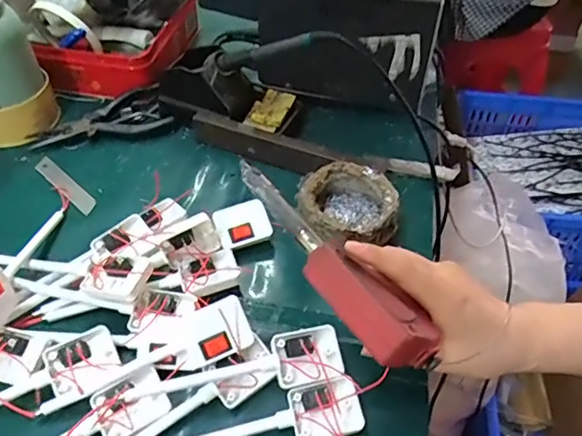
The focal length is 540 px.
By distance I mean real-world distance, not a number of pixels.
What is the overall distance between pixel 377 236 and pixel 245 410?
0.184 meters

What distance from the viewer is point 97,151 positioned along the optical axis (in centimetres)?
56.7

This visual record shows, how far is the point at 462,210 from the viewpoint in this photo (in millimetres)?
755

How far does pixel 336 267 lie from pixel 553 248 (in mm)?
574

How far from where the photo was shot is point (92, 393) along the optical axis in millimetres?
370

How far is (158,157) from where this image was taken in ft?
1.858

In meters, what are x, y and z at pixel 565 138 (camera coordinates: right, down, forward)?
(0.627, -0.181, 1.225)

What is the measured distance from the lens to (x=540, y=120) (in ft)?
4.094

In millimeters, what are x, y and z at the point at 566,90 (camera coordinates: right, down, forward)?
(997, -461, 1937)

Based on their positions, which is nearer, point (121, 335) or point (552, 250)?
point (121, 335)

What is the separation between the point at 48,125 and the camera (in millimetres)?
575

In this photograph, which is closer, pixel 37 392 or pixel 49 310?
pixel 37 392

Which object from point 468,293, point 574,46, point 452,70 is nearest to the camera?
point 468,293

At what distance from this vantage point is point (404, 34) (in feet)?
1.767

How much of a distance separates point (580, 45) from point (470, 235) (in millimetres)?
1498

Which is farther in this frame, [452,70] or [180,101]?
[452,70]

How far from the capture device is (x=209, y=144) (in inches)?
22.43

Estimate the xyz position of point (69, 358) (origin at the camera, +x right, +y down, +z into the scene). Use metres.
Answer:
(-0.157, 0.100, 0.381)

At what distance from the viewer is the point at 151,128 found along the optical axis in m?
0.580

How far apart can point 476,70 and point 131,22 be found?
97.6 centimetres

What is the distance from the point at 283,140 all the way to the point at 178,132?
0.429ft

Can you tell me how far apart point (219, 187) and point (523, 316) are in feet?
0.999

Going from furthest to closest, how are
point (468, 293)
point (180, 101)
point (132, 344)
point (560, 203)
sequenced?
point (560, 203)
point (180, 101)
point (132, 344)
point (468, 293)
